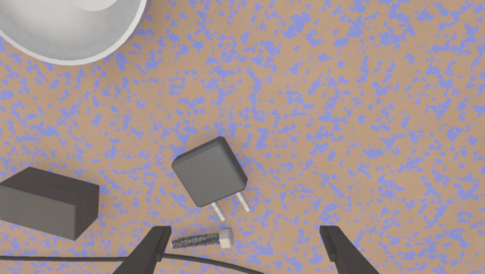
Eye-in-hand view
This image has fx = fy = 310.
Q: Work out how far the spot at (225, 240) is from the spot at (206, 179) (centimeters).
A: 5
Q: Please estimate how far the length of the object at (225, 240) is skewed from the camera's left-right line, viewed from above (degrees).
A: 13
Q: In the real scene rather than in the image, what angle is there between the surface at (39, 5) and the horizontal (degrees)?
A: 35
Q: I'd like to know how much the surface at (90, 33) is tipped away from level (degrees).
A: 35
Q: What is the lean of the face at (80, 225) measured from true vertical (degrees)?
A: 0
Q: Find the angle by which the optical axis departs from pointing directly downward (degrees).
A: 21
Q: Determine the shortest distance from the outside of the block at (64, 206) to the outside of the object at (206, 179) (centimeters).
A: 6
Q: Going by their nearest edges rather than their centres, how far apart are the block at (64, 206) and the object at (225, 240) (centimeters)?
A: 6
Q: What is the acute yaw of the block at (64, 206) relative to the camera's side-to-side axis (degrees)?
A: 12
